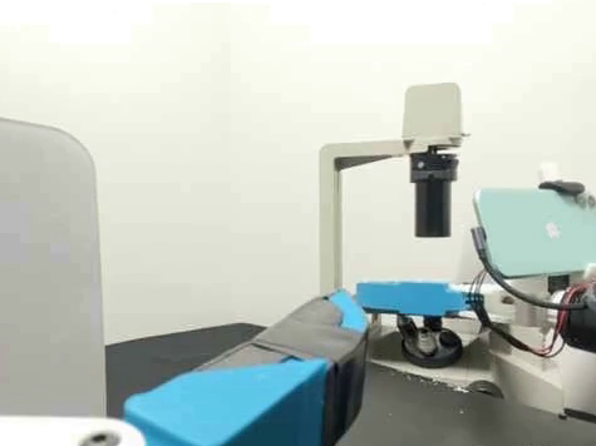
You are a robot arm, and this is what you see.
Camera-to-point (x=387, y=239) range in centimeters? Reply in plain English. The picture puts point (x=387, y=239) at a depth of 110.3 cm.
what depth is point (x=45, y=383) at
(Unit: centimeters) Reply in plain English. From the lens, point (x=45, y=383) is about 42.8 cm away.
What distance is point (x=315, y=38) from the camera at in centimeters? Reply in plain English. From the look of it, point (x=315, y=38) is 119.8 cm from the camera.
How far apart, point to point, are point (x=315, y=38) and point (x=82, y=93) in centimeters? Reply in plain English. Point (x=82, y=93) lies at a distance from point (x=315, y=38) of about 49.2 cm.
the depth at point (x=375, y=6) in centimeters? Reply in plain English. The camera is separated from point (x=375, y=6) by 109.4 cm.
